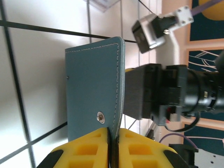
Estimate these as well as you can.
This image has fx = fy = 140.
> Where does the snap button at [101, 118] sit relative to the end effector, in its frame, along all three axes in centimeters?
Left 0.9cm, up 0.8cm and forward 0.9cm.
